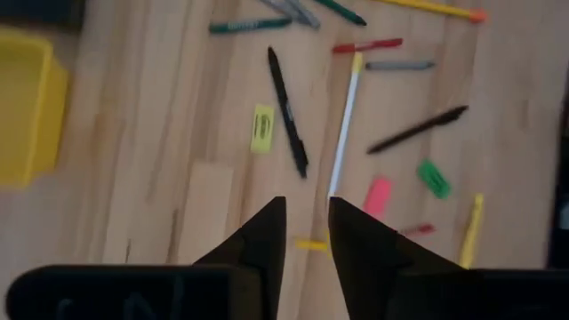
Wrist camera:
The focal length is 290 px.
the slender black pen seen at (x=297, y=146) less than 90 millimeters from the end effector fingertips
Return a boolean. False
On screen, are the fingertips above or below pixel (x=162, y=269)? Above
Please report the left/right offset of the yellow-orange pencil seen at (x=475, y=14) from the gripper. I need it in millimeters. Right by 224 millimeters
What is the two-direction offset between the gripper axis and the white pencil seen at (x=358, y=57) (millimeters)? Right by 71 millimeters, up by 57 millimeters
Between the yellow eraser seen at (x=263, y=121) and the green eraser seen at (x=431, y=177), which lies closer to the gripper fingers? The yellow eraser
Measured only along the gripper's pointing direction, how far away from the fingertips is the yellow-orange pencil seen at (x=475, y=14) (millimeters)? 301 millimeters
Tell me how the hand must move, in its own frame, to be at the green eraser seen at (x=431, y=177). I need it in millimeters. Right by 164 millimeters, down by 79 millimeters, forward by 223 millimeters
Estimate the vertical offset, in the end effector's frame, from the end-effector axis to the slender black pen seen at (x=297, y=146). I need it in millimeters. Down by 34 millimeters
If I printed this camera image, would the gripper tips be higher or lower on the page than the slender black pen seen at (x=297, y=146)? Lower
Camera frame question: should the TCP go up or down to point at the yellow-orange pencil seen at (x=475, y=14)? Up
